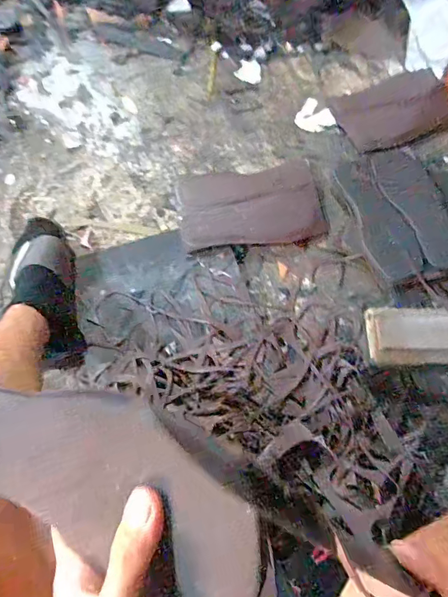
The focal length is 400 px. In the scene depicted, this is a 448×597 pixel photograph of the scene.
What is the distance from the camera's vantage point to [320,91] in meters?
0.883

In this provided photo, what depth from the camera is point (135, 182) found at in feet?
2.556

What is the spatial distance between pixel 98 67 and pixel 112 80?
0.054 meters

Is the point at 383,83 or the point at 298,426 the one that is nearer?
the point at 298,426

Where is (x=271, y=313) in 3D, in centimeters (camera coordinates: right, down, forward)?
(8.1, 2.5, 67.8)

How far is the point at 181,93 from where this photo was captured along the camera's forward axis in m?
0.869

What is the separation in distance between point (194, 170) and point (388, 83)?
1.576 feet

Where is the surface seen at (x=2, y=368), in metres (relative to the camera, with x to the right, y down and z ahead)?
(-0.226, 0.072, 0.408)

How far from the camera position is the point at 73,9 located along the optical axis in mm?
939

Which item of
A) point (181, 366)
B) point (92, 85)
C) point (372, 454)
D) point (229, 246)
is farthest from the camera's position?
point (92, 85)

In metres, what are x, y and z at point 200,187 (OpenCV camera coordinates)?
(-0.045, -0.216, 0.774)

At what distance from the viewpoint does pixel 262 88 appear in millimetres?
884

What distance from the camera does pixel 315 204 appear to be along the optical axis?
29.70 inches

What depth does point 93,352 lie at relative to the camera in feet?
2.094

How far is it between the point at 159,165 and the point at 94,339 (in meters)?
0.370

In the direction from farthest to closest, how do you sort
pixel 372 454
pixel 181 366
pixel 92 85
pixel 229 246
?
pixel 92 85
pixel 229 246
pixel 181 366
pixel 372 454

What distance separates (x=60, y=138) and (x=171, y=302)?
436mm

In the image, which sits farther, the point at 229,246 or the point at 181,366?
the point at 229,246

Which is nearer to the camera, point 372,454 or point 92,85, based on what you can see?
point 372,454

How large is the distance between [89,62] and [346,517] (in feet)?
3.278

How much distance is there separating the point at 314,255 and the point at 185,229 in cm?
24.1

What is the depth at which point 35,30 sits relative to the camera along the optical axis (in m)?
0.905

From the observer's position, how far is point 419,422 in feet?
1.947
